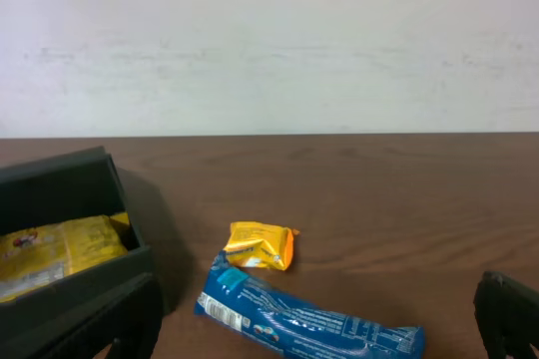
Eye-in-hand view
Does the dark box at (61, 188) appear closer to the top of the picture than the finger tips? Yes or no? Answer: Yes.
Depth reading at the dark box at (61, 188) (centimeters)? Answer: 34cm or so.
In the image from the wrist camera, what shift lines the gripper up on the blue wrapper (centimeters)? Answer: Move the gripper 1cm left and 12cm down.
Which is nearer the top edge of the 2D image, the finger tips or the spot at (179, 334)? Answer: The finger tips are closer to the top edge than the spot at (179, 334).
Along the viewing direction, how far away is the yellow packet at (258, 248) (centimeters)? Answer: It's roughly 31cm from the lens.
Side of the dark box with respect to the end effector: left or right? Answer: The answer is left.
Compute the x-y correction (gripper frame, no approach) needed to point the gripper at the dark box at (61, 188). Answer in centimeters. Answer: It's 27cm left and 8cm down in the gripper's frame.
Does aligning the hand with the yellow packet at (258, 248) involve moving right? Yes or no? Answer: no
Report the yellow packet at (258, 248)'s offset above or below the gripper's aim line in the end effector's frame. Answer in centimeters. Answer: Move 12cm down.
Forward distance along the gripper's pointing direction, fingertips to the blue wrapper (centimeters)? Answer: Approx. 9cm.
